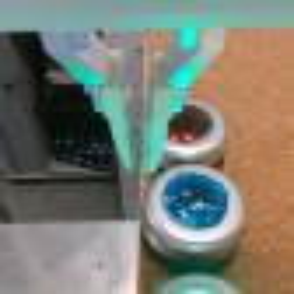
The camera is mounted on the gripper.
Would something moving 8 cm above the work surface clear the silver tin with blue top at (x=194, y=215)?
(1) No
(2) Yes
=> 2
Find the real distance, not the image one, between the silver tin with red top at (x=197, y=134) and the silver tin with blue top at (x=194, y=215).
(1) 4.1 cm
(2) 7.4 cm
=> 2
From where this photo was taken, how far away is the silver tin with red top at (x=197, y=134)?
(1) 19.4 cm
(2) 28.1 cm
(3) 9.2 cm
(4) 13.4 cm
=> 2
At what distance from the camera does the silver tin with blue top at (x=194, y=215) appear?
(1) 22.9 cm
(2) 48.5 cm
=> 1
